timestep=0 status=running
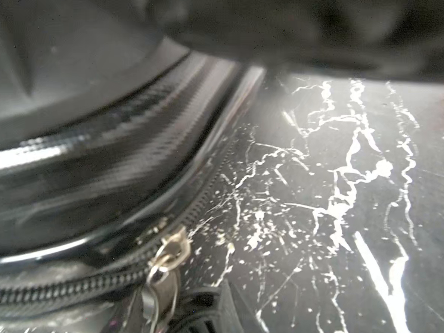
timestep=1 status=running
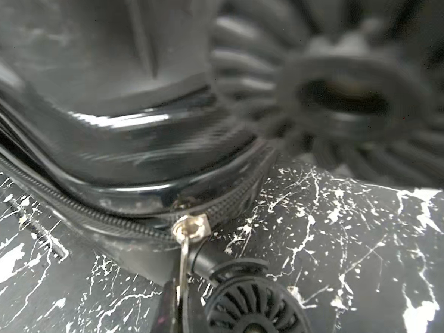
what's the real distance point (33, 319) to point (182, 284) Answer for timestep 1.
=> Around 14.3 cm
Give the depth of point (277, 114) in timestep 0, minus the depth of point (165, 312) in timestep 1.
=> 21.2 cm
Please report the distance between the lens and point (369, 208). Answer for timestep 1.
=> Around 21.7 cm
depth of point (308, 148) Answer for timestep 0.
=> Around 25.8 cm
